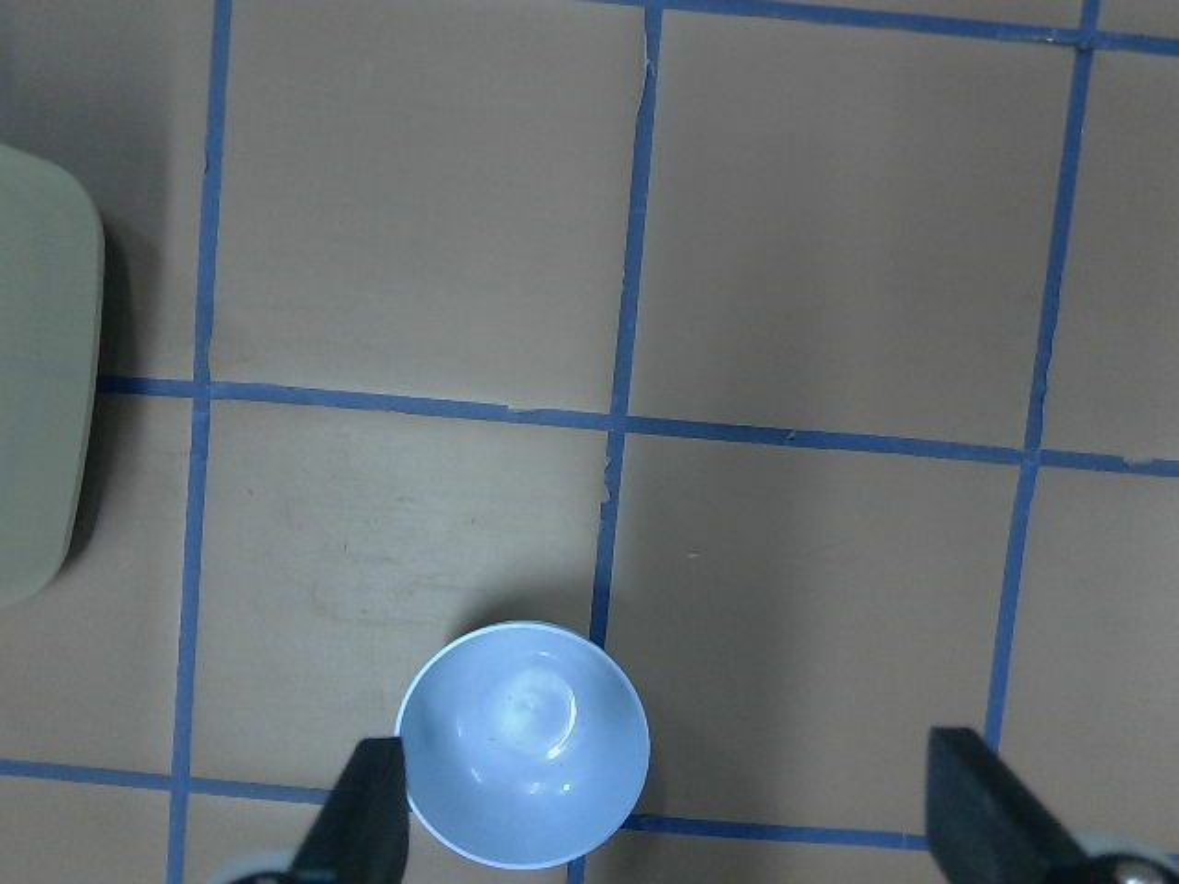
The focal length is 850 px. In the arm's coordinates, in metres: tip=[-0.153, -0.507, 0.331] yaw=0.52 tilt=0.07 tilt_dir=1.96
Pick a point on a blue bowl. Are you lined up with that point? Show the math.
Blue bowl: at (522, 722)
Spot straight below the gripper: (616, 517)
Offset right in the picture ≈ -0.059 m
Offset up in the picture ≈ -0.123 m
Picture right, in the arm's axes = (cos(yaw), sin(yaw)) = (cos(0.52), sin(0.52)) = (0.868, 0.497)
Picture up, in the arm's axes = (-sin(yaw), cos(yaw)) = (-0.497, 0.868)
Move = offset right × picture right + offset up × picture up = -0.059 × (0.868, 0.497) + (-0.123) × (-0.497, 0.868) = (0.010, -0.136) m
New position = tip + move = (-0.153, -0.507) + (0.010, -0.136) = (-0.143, -0.643) m
Length of the move = √(0.010² + (-0.136)²) = 0.136 m
Lined up (within 0.02 m)? 0.136 ≥ 0.02, so no
